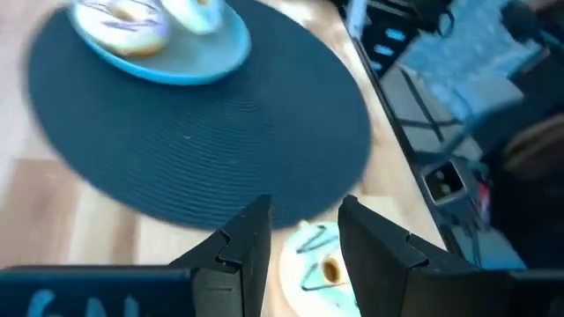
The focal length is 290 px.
So how far away from us is point (328,15) in this picture? 21.2 inches
So how far away from us is point (285,125) in this picture? 13.1 inches
So how far away from us is point (122,86) in this picture? 11.0 inches
So how far away from us is point (327,241) in this picture? 9.4 inches
So how far away from us is point (58,236) in this picture? 7.7 inches
So how far away from us is point (367,157) in this picture? 14.0 inches
How far from the camera would you say point (188,173) is? 10.1 inches
